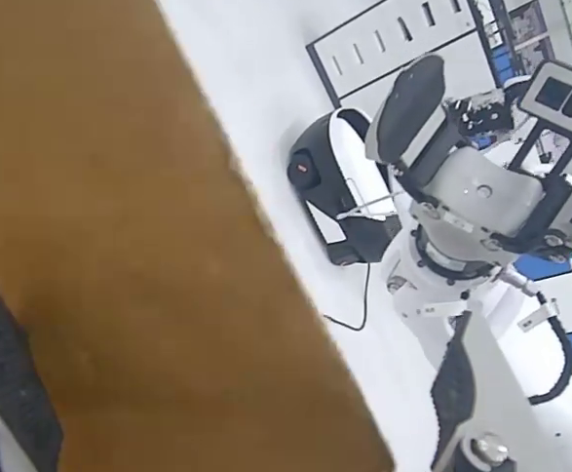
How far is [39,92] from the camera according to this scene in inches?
3.78

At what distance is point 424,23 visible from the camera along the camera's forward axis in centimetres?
256.2

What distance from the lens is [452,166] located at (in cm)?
29.4

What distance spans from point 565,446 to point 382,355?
2.27 metres

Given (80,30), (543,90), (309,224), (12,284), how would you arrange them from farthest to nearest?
(309,224)
(543,90)
(12,284)
(80,30)

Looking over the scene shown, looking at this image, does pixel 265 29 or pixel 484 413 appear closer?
pixel 484 413

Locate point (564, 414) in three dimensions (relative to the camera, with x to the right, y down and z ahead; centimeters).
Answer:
(23.8, 15.3, 40.3)

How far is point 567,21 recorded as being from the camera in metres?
5.33

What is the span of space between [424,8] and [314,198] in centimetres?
120.7

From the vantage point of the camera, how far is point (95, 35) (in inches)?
3.58

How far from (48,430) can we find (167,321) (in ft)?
0.12

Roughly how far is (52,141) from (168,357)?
0.06m

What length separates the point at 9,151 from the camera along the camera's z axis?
4.00 inches

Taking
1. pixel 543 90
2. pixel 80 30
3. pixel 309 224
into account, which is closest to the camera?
pixel 80 30

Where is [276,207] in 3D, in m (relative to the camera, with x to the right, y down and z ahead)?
(-0.042, -0.122, 2.083)

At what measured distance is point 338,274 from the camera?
94.41 inches

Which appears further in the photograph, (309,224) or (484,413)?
(309,224)

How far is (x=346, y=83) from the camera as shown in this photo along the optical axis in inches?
111.28

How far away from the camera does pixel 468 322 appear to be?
0.12 metres

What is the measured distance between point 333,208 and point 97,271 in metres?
1.97

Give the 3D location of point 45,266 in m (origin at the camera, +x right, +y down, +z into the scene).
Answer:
(-0.061, 0.007, 0.112)

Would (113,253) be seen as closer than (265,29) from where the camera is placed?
Yes
